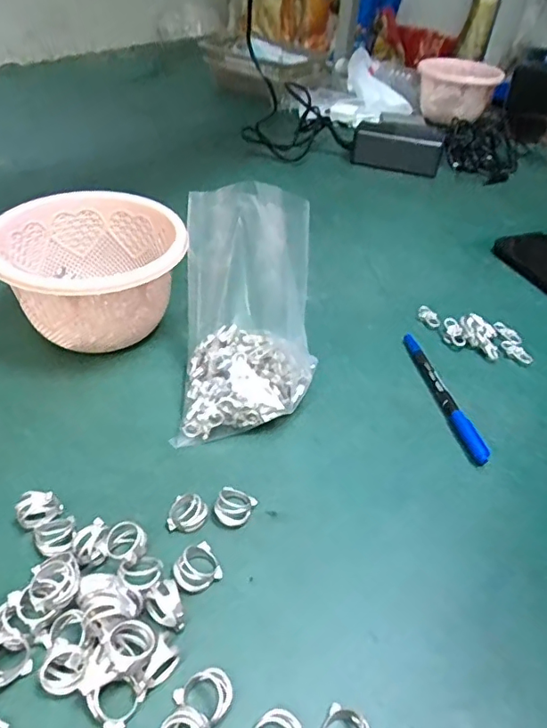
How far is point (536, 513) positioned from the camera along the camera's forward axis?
0.356 metres

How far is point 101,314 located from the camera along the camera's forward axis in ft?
1.290

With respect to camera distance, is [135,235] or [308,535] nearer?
[308,535]

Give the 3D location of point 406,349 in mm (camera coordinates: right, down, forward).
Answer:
(116, -13, 467)

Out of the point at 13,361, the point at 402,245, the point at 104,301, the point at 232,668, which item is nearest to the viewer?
the point at 232,668

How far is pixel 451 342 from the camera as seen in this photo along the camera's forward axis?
0.473 metres

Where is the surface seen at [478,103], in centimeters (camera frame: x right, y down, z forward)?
(33.9, -43.0, 88.2)

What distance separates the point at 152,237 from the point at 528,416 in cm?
34.7

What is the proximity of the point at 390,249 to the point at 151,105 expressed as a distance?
0.554 metres

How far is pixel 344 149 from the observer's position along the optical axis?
785 millimetres

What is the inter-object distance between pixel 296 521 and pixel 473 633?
11.6 cm

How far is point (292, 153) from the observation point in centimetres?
75.2

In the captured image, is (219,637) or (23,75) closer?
(219,637)

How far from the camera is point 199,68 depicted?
3.351ft

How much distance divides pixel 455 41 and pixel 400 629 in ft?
6.606

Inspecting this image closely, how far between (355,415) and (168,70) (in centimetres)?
89.2

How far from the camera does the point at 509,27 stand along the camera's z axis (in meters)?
0.899

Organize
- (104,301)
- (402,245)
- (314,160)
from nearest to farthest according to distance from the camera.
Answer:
(104,301), (402,245), (314,160)

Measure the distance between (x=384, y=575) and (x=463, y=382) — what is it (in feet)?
0.603

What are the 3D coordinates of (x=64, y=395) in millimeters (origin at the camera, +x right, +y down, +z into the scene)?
(-157, 24, 402)

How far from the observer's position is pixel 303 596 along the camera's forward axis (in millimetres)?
300

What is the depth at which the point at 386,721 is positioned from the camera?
25.6 cm

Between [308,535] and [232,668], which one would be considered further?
[308,535]
